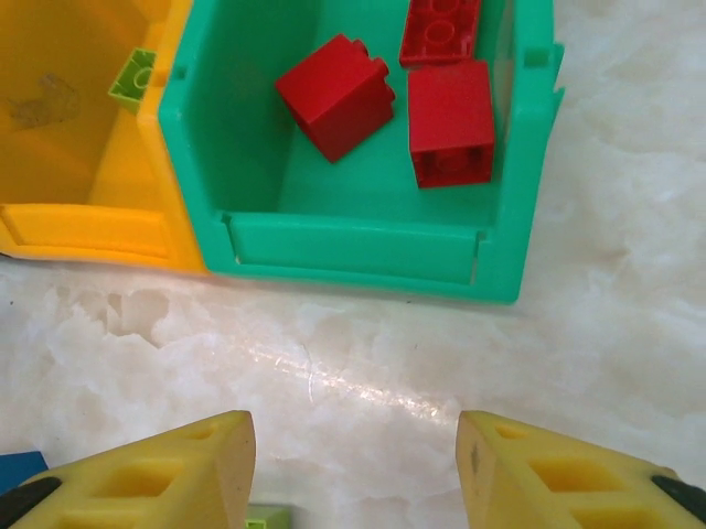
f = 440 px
Input: Measure the green bin at [353, 249] to point [394, 263], straight line.
Output: 1.5 centimeters
Input: What's the range from the camera to the yellow bin at [77, 237]?
Output: 19.4 centimeters
Input: Which lies at the greater depth: the green bin at [353, 249] or point [649, 501]?
Output: the green bin at [353, 249]
